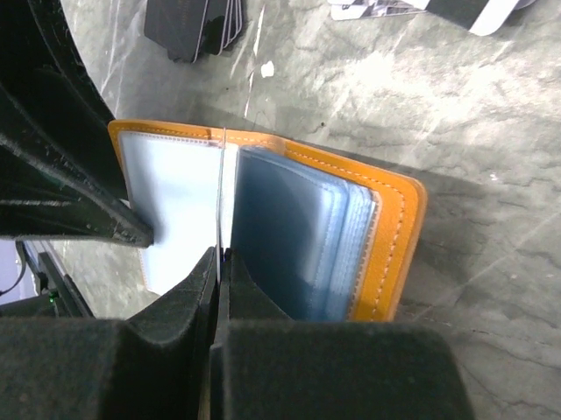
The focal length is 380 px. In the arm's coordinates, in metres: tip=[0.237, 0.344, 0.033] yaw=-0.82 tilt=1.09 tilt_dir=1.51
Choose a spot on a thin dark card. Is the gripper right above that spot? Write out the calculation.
Thin dark card: pixel (175, 17)
Going straight down, the gripper lands at: (263, 247)
Error right in the image ≈ -0.052 m
Error up in the image ≈ 0.102 m
Image right, in the arm's axes = (cos(yaw), sin(yaw)) = (cos(-0.82), sin(-0.82)) = (0.682, -0.731)
Image up, in the arm's axes = (-sin(yaw), cos(yaw)) = (0.731, 0.682)
Move = error right * image right + error up * image up = -0.052 * (0.682, -0.731) + 0.102 * (0.731, 0.682) = (0.039, 0.108) m
Target = tip + move = (0.237, 0.344) + (0.039, 0.108) = (0.276, 0.452) m
Length of the move = sqrt(0.039^2 + 0.108^2) = 0.115 m
Lined up (within 0.02 m)? 0.115 >= 0.02, so no
